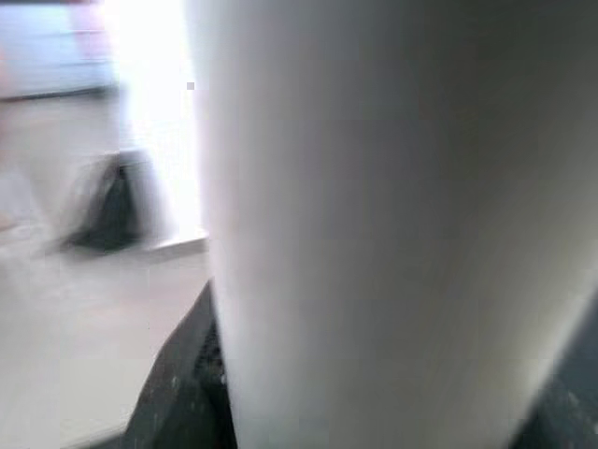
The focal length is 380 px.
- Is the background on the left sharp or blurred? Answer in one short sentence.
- The background on the left is blurred.
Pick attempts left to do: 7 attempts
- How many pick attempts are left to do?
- 7 attempts
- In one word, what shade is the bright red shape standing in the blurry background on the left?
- Black
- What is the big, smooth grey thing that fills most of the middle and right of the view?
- A smooth grey surface, not clearly identifiable
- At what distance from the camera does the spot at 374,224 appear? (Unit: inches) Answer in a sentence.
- The spot at 374,224 sits about 1.9 inches away.
